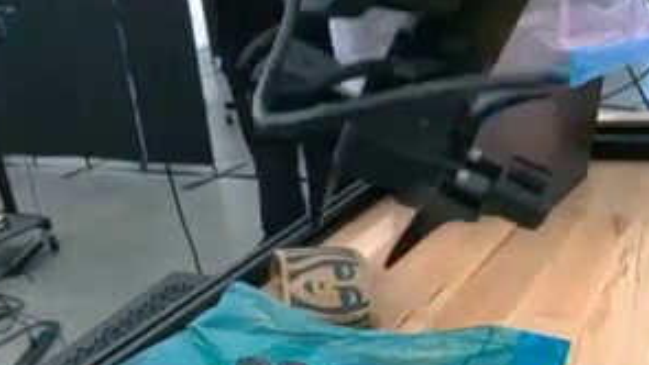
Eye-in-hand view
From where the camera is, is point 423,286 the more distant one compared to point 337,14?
Yes.
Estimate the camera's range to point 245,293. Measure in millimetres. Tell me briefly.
Point 245,293 sits about 449 mm away.
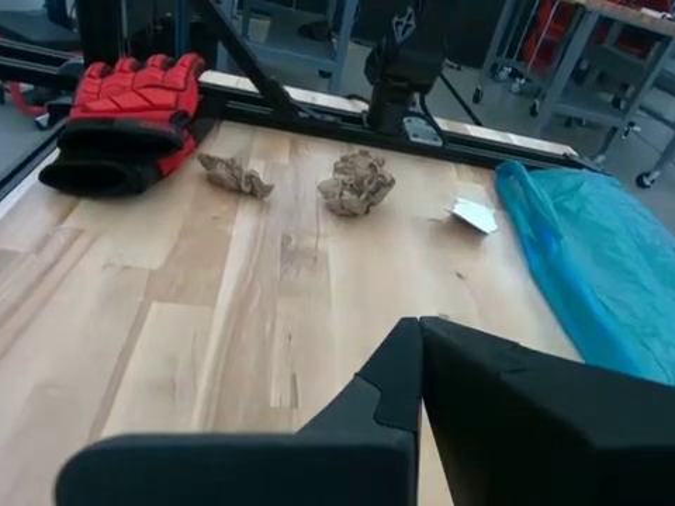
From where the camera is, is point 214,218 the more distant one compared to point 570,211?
No.
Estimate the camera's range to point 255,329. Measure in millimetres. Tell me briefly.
Point 255,329 sits about 336 mm away.
